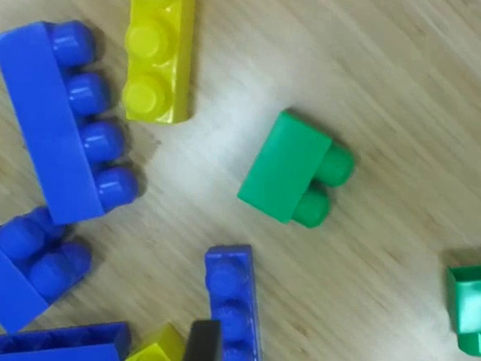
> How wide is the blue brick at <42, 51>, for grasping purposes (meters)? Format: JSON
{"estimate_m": 0.060}
